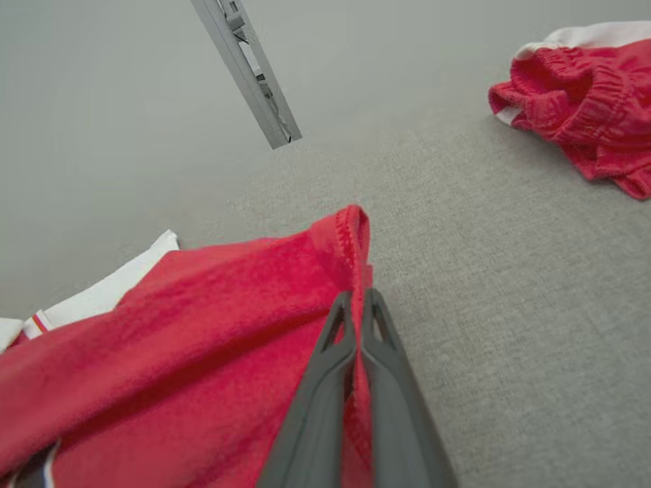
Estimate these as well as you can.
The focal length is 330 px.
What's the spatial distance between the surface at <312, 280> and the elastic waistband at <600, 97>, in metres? Somewhere around 0.160 metres.
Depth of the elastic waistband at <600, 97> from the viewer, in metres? Estimated at 0.149 metres.
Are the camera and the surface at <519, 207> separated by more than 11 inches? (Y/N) N
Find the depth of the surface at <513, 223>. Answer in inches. Depth: 6.6 inches.
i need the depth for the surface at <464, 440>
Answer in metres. Looks like 0.109 metres.
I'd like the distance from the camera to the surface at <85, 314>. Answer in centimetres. Approximately 24.6 centimetres.
